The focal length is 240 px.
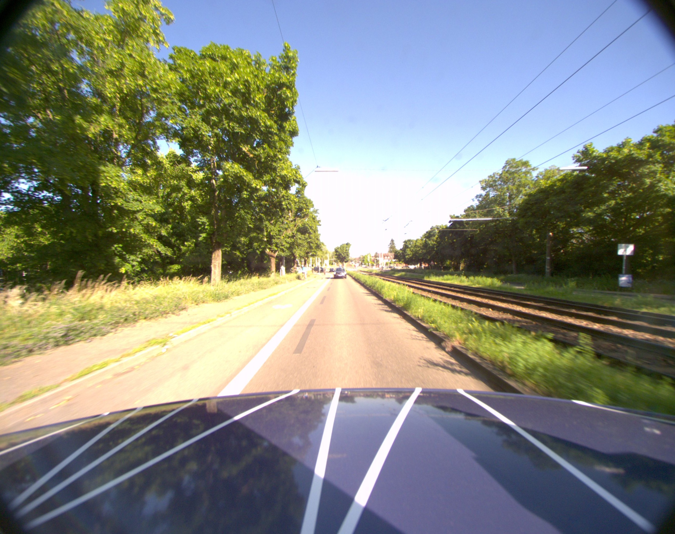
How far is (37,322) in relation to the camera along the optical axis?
5.26 metres

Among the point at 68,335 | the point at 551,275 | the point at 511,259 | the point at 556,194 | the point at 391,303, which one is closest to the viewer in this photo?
the point at 68,335

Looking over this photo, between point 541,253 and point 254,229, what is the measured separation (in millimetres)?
32747

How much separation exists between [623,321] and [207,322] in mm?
12750

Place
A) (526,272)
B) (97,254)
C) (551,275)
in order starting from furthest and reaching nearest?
(526,272), (551,275), (97,254)

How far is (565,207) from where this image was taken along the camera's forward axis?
61.3 feet

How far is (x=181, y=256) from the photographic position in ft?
66.2

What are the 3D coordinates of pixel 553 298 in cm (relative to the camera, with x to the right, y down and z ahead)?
(986, 133, 1088)

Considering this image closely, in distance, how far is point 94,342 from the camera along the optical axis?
5.05m

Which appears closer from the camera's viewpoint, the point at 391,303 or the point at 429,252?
the point at 391,303

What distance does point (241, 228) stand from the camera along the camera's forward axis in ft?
39.3

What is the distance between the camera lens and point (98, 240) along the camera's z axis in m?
10.7

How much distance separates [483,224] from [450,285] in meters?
18.5

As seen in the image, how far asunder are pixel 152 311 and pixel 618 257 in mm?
32924

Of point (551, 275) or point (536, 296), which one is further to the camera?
point (551, 275)

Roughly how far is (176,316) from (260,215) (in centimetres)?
909

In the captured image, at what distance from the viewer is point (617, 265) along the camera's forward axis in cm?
2084

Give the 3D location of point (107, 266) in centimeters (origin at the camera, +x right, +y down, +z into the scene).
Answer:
(-1060, -14, 1086)

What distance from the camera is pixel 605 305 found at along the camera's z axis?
8.76 metres

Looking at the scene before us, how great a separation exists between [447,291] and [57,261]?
1937cm

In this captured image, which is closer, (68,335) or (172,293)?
(68,335)

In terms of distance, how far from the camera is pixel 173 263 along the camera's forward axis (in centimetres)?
2023

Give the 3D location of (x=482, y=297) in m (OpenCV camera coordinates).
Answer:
(7.36, 1.43, 12.14)
